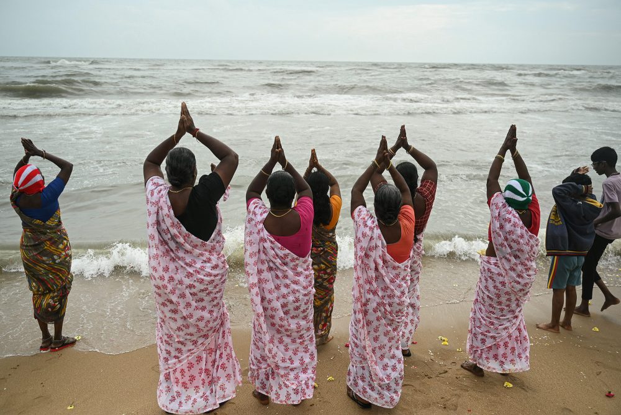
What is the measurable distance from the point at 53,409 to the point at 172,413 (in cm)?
100

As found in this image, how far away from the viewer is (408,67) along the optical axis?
1780 inches

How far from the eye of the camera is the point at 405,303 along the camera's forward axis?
3057mm

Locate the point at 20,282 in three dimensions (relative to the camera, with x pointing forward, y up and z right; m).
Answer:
(5.42, -0.93, -3.62)

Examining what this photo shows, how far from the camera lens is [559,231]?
13.3ft

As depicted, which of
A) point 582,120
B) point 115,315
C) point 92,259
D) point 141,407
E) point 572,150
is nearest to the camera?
point 141,407

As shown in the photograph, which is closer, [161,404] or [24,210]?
[161,404]

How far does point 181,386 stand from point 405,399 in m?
1.65

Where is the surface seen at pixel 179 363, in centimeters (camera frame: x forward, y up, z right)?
(295, -106, -89)

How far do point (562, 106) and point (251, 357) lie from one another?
79.5 feet

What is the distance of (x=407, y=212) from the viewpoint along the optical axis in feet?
9.68

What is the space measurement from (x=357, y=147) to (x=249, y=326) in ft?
28.1

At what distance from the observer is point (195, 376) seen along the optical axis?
9.81ft

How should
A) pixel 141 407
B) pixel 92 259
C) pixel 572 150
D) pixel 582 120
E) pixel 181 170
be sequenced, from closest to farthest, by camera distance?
pixel 181 170
pixel 141 407
pixel 92 259
pixel 572 150
pixel 582 120

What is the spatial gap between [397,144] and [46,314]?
11.2 feet

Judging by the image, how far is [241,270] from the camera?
6020 mm

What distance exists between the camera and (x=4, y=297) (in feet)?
16.6

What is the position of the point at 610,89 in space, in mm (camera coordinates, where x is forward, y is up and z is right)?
(29766, 8093, 20551)

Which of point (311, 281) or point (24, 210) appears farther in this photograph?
point (24, 210)

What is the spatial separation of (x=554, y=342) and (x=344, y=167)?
6.87 meters

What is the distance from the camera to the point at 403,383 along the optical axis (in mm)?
3471

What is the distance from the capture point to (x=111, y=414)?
312 centimetres

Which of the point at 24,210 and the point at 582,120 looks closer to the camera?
the point at 24,210
